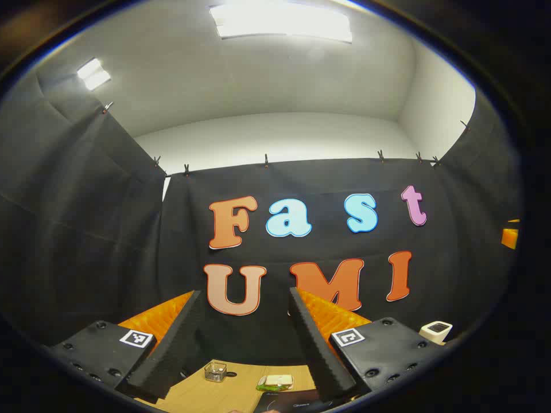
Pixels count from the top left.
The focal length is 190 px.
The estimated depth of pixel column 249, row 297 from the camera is 732 millimetres.
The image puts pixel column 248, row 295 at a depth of 738 millimetres.
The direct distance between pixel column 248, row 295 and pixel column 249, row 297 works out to 16 millimetres.
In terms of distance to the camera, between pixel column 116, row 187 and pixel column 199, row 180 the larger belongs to pixel column 199, row 180.
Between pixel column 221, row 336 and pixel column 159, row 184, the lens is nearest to pixel column 221, row 336.
